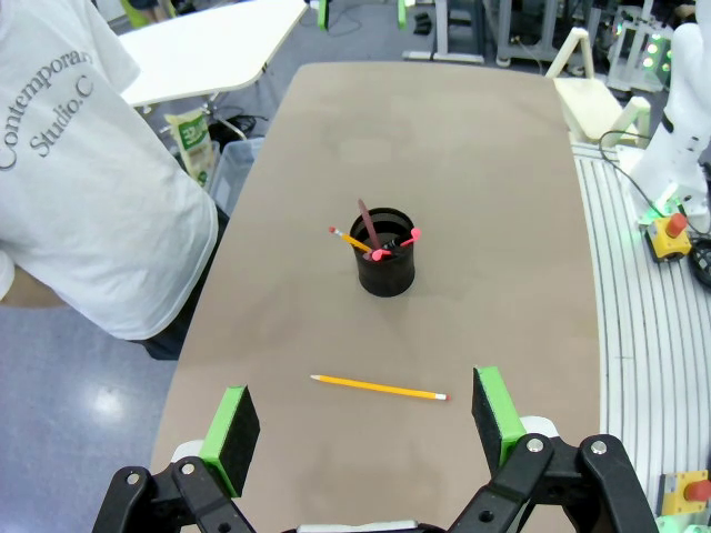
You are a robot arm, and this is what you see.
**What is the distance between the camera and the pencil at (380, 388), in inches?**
20 inches.

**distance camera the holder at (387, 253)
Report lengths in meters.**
0.48 meters.

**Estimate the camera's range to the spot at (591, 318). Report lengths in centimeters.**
51 centimeters.

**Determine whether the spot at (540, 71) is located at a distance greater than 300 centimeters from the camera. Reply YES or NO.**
NO.

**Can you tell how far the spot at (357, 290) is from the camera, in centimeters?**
58 centimeters.

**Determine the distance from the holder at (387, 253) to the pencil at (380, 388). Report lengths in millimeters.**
172 millimeters.

